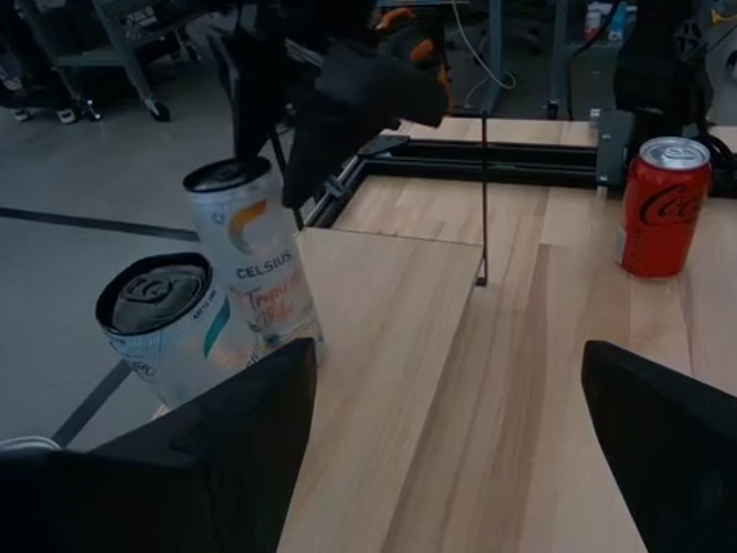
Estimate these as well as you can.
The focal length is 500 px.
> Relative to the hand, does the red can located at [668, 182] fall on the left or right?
right
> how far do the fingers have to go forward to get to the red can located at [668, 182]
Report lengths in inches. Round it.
12
